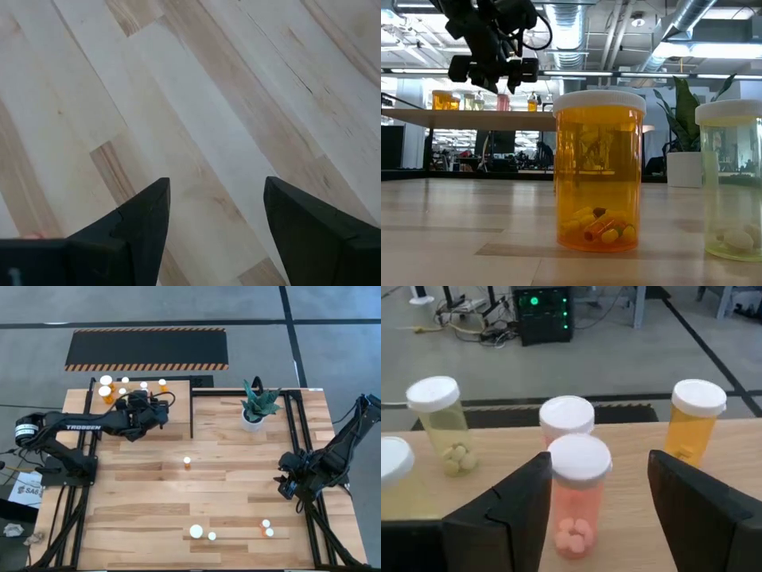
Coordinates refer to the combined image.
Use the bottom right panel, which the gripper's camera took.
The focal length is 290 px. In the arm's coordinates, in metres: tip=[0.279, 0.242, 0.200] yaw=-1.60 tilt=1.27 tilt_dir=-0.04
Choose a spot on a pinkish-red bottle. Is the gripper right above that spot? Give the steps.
Pinkish-red bottle: at (577, 492)
Spot straight below the gripper: (598, 480)
Error right in the image ≈ -0.008 m
Error up in the image ≈ -0.002 m
Image right, in the arm's axes = (cos(yaw), sin(yaw)) = (cos(-1.60), sin(-1.60)) = (-0.029, -1.000)
Image up, in the arm's axes = (-sin(yaw), cos(yaw)) = (1.000, -0.029)
Move = error right × image right + error up × image up = -0.008 × (-0.029, -1.000) + (-0.002) × (1.000, -0.029) = (-0.002, 0.008) m
New position = tip + move = (0.279, 0.242) + (-0.002, 0.008) = (0.277, 0.250) m
Length of the move = √((-0.002)² + 0.008²) = 0.008 m
Lined up (within 0.02 m)? 0.008 < 0.02, so yes
